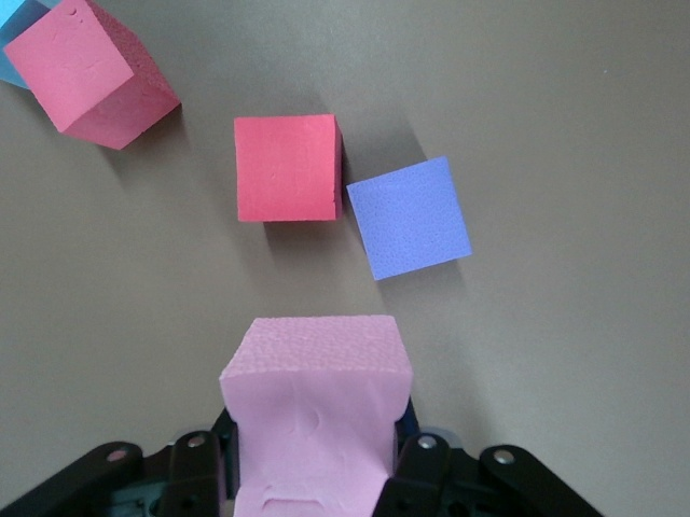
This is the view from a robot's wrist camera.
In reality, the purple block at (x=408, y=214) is 6 cm wide.
